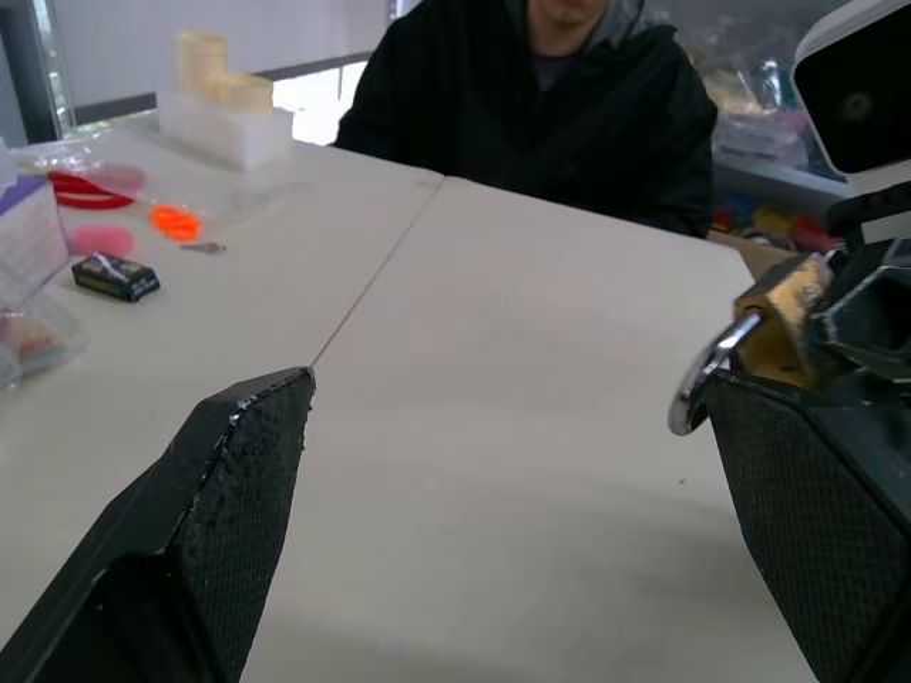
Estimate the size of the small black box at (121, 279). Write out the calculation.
Real size ~ 5.1 cm
Endpoints: (76, 264), (155, 290)
Size in the image = sqrt((155 - 76)**2 + (290 - 264)**2) = 83 px
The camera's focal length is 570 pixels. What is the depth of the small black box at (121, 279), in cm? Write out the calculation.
Depth = focal length * real size / size in the image = 570 * 5.1 / 83 = 35.0 cm
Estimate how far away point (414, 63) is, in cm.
80.8
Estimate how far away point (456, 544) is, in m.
0.257
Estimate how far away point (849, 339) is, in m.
0.092
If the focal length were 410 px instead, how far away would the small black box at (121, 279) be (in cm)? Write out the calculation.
Depth = focal length * real size / size in the image = 410 * 5.1 / 83 = 25.2 cm
